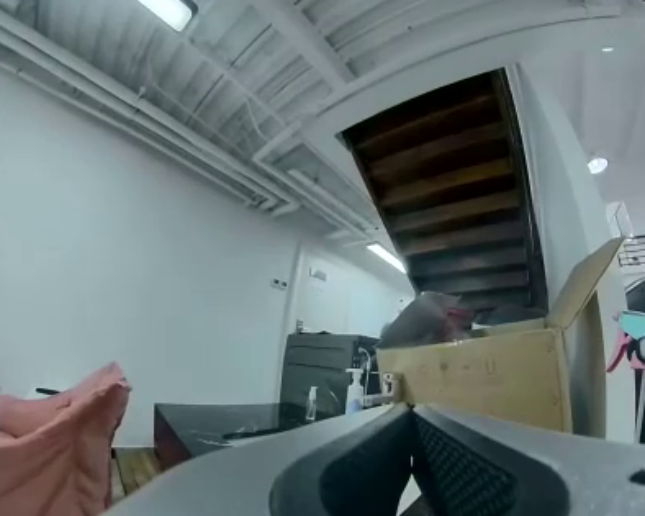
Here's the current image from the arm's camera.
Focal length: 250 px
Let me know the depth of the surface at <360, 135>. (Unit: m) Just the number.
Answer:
2.0
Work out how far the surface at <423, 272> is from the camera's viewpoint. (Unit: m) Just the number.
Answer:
2.3
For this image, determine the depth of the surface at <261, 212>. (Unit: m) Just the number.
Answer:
2.8
